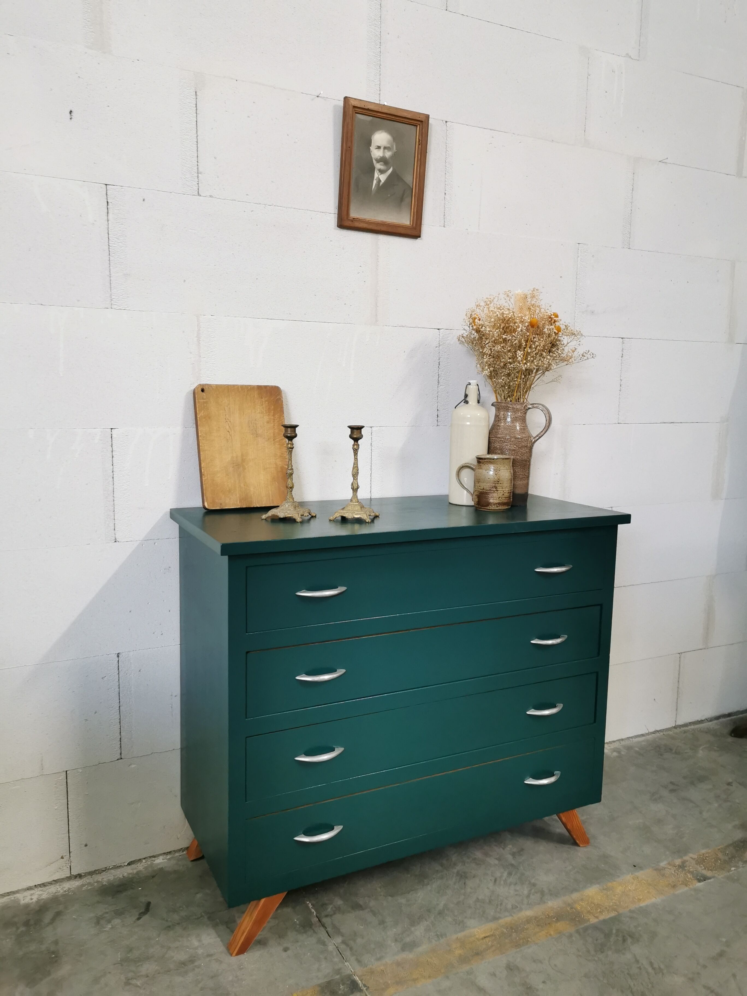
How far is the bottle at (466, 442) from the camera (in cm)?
189.1
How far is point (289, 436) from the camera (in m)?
1.59
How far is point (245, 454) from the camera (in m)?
1.74
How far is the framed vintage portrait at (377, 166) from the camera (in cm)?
183.5
